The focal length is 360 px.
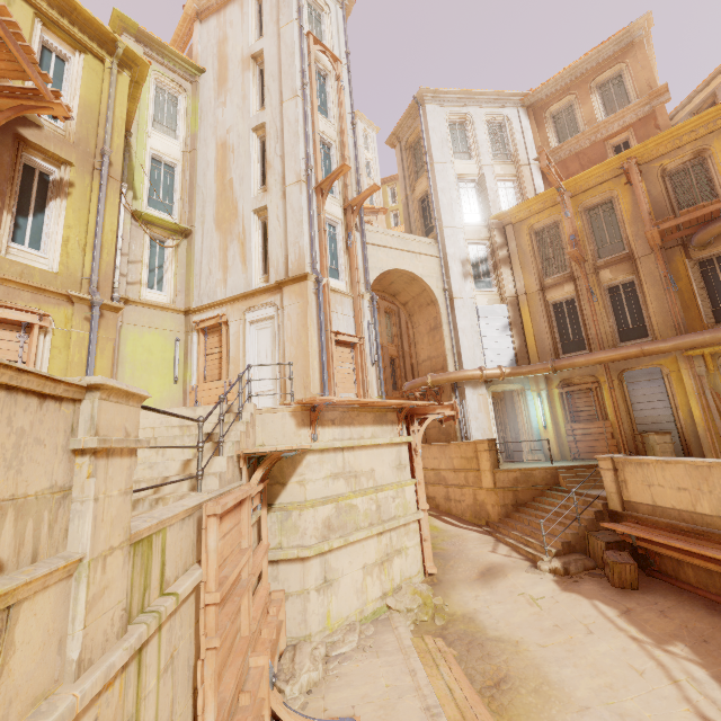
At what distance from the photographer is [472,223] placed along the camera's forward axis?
1902 centimetres

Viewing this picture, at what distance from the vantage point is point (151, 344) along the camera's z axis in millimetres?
13180

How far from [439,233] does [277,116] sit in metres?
9.07

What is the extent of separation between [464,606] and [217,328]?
11968 mm

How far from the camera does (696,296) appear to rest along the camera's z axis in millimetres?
13508

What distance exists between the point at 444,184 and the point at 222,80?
11549mm

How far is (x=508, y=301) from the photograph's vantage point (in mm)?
17859

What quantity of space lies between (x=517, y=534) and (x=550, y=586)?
2742 millimetres

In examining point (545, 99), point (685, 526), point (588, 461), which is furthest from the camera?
point (545, 99)

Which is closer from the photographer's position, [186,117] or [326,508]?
[326,508]

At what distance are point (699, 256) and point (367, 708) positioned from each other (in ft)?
58.6

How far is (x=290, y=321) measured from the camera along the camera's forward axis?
39.8 feet

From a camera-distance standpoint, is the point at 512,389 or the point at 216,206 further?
the point at 512,389

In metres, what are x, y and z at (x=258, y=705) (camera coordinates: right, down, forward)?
(-1.37, 4.63, 4.84)

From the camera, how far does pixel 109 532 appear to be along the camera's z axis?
2.38m

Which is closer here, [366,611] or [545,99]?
[366,611]

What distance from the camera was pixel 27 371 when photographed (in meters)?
1.84

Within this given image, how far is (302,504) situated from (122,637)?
18.3 ft

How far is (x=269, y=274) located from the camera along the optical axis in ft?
43.4

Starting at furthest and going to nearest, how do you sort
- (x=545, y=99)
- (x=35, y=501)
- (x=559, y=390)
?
1. (x=545, y=99)
2. (x=559, y=390)
3. (x=35, y=501)

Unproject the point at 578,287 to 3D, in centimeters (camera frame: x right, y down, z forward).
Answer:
(983, -328, 1625)

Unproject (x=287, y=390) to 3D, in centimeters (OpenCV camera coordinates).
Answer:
(-235, 97, 1166)

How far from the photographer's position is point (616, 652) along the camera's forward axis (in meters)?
6.88
